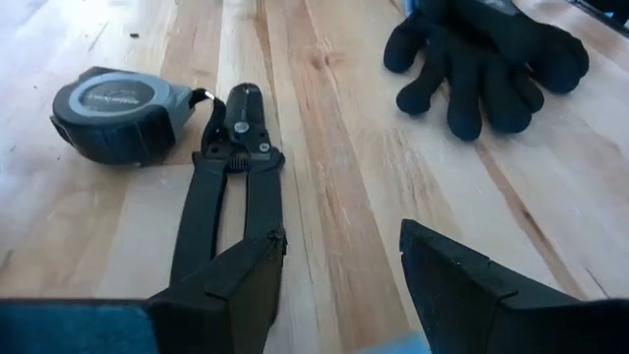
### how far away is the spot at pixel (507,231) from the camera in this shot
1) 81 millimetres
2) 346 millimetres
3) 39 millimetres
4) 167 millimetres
4

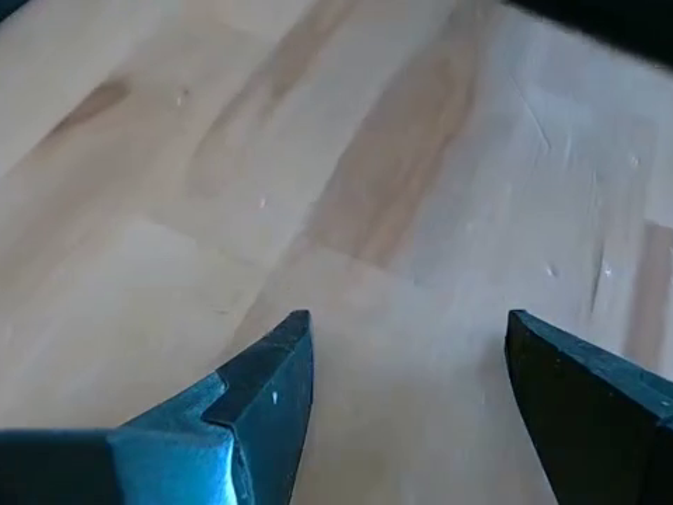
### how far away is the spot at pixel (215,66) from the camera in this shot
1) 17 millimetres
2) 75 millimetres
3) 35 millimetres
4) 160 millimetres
4

